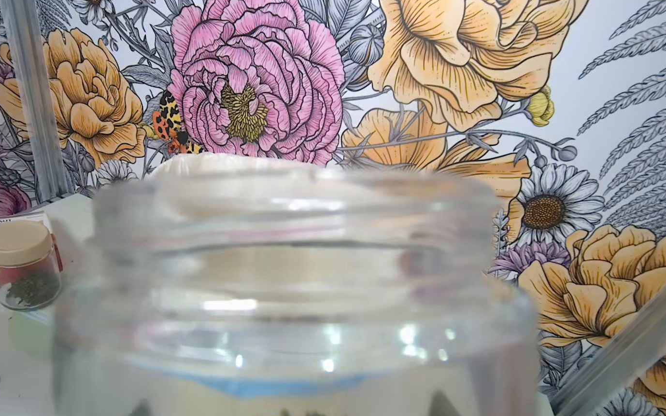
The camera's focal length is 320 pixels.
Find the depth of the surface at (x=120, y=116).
Somewhere near 633 mm.
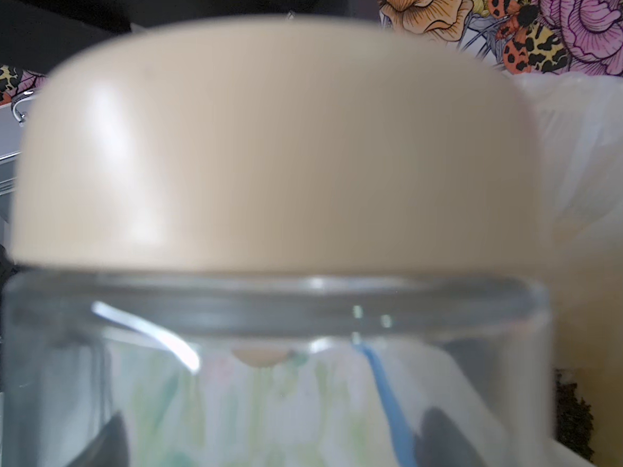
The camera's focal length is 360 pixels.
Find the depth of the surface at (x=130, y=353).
Somewhere near 59 mm.
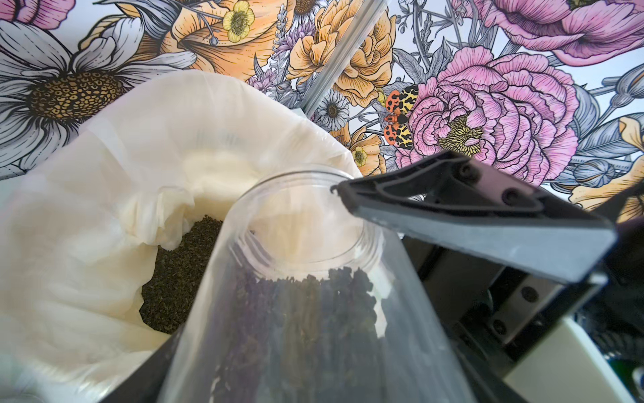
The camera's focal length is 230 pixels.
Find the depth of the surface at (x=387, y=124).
Somewhere near 651 mm.
